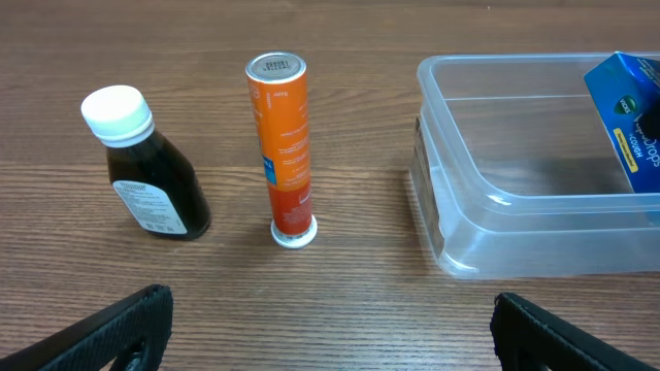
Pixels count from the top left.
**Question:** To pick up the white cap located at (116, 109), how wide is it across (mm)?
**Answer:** 30 mm.

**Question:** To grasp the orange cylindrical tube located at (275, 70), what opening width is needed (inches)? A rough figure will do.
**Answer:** 1 in.

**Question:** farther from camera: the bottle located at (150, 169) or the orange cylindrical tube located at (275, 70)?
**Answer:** The bottle.

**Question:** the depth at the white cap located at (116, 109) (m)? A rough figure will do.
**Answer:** 0.17 m.

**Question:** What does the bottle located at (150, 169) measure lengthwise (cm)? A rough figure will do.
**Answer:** 11 cm.

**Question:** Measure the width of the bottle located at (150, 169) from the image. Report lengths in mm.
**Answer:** 44 mm.

